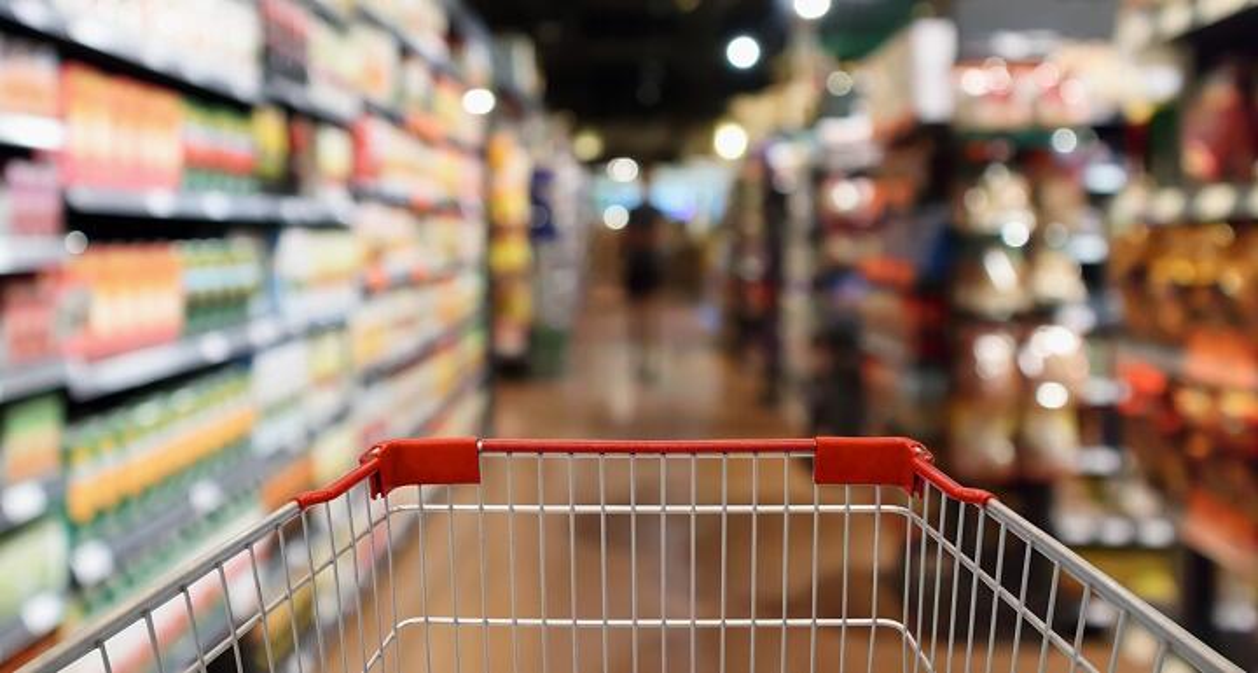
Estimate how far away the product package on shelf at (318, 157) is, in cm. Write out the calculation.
Opposite edges: (322, 123), (322, 197)
Real size ≈ 26.3 cm
Size in the image = 197 - 123 = 74 px
Focal length ≈ 1020 px
Distance from the camera = focal length * real size / size in the image = 1020 * 26.3 / 74 = 362.5 cm
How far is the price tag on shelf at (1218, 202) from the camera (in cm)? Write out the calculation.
Opposite edges: (1193, 201), (1237, 201)
Real size ≈ 12.6 cm
Size in the image = 1237 - 1193 = 44 px
Distance from the camera = focal length * real size / size in the image = 1020 * 12.6 / 44 = 292.1 cm
